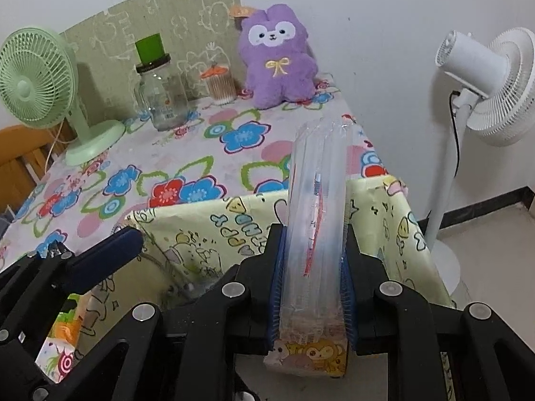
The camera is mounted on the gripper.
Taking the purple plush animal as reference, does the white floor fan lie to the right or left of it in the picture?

right

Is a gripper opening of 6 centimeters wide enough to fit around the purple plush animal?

nope

